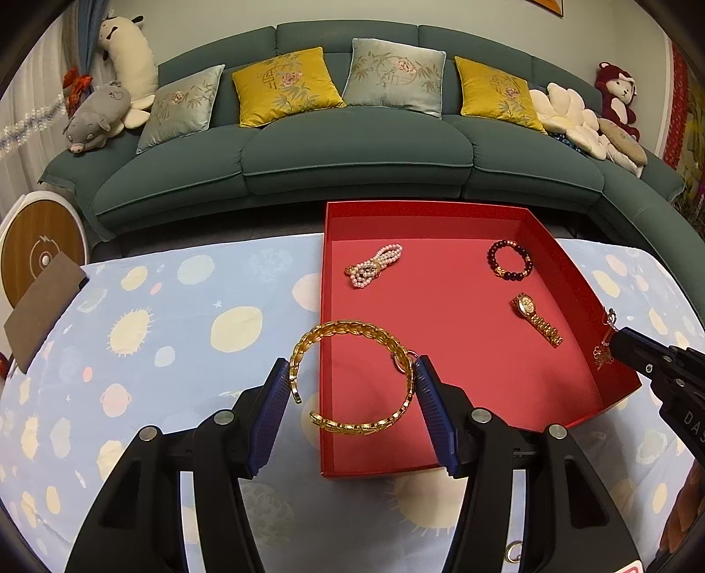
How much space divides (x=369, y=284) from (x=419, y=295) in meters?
0.047

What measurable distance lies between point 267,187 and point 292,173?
93mm

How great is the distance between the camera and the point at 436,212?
0.904 feet

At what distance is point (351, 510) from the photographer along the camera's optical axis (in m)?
0.126

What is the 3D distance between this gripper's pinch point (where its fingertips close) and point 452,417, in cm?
6.2

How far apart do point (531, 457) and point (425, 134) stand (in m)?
0.862

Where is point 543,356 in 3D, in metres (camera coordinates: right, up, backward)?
(0.165, -0.052, -0.194)

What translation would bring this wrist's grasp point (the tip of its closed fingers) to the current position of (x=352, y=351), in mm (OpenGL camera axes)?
(-1, -7, -74)

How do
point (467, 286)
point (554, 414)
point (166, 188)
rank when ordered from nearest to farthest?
1. point (554, 414)
2. point (467, 286)
3. point (166, 188)

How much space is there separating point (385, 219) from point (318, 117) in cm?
76.2

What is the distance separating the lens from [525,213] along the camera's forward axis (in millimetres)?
272

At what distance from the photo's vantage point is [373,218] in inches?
10.95

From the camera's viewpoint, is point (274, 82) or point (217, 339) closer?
point (217, 339)

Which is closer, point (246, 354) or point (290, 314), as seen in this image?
point (246, 354)

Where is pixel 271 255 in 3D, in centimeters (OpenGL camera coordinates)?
(-9.0, 4.5, -28.7)

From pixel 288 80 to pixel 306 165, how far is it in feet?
1.705

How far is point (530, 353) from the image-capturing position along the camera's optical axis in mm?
197

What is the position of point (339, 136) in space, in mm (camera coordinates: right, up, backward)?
(-41, 463, -695)

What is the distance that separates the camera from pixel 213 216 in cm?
111.2

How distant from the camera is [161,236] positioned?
103.8 cm

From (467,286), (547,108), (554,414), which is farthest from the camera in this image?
(547,108)

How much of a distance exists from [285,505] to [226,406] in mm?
84

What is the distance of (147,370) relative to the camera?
0.616ft

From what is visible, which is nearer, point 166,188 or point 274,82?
point 166,188

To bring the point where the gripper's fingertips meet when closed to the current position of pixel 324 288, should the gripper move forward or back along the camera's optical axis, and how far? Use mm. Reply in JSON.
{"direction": "forward", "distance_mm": 59}

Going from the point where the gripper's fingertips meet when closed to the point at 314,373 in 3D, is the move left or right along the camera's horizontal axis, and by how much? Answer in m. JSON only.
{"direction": "left", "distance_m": 0.028}

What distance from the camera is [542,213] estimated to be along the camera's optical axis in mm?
1106
